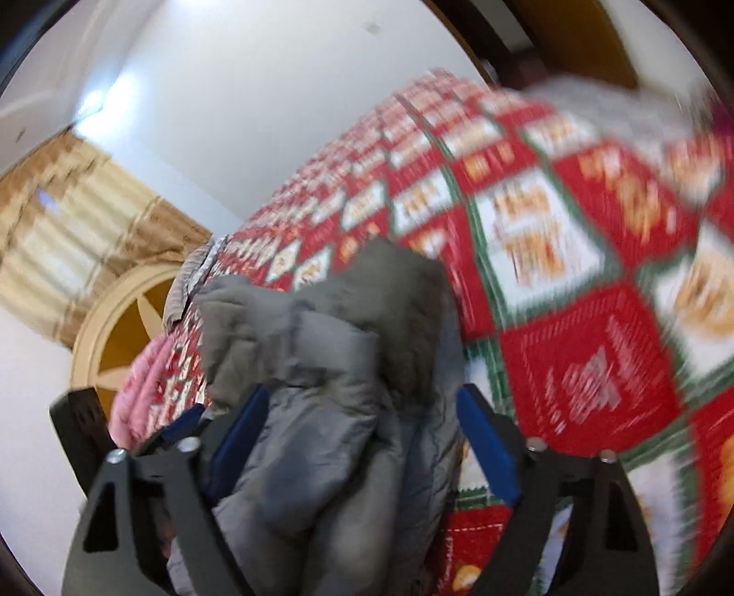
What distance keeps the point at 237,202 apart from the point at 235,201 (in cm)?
3.0

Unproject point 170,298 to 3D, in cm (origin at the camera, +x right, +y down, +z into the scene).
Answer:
(-110.3, -7.7, 138.4)

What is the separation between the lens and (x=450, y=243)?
0.777 ft

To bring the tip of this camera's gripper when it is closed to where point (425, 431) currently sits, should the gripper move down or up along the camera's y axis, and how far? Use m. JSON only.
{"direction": "down", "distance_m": 0.031}

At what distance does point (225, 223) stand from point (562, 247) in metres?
2.579

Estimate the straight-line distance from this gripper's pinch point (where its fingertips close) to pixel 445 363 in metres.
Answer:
0.064

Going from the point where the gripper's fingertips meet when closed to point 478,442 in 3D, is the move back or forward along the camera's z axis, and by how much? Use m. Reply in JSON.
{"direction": "back", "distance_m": 0.043}

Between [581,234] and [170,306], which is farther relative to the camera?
[170,306]

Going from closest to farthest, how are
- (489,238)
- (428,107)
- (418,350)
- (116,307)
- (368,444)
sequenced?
1. (368,444)
2. (418,350)
3. (489,238)
4. (428,107)
5. (116,307)

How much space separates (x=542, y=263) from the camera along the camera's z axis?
161mm

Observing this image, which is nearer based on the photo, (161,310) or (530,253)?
(530,253)

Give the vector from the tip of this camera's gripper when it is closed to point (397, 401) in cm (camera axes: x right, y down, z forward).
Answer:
(2.1, 1.3, 1.8)

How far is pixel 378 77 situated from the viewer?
1.469 m

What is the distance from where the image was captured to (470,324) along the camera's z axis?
18.0 centimetres

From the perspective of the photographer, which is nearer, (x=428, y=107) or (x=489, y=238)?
(x=489, y=238)

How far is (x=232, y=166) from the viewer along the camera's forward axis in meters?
2.002

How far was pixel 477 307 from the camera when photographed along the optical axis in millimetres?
183

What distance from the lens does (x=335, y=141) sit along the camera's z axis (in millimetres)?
1037

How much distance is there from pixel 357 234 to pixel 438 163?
151 mm

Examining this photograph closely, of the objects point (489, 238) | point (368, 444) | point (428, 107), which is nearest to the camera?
point (368, 444)

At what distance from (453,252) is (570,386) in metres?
0.148

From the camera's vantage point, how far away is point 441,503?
0.121 m

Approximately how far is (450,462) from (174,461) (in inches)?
5.26

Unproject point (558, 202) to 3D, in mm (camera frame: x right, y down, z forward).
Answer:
(160, -88, 171)

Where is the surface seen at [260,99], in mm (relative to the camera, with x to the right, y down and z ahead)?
(-738, -1601, 1583)

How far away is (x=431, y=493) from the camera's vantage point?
4.90 inches

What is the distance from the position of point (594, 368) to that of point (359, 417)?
0.419 ft
